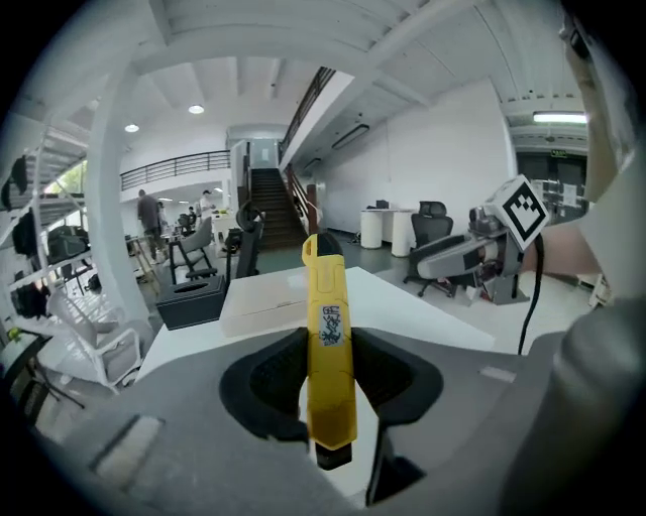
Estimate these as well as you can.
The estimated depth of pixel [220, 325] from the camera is 11.7 inches.
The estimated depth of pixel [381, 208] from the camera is 97.5 inches.
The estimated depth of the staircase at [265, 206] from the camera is 162.0 inches.
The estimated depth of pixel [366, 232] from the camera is 109.6 inches.
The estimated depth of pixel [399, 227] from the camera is 85.1 inches.
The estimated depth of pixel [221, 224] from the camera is 101.3 inches.
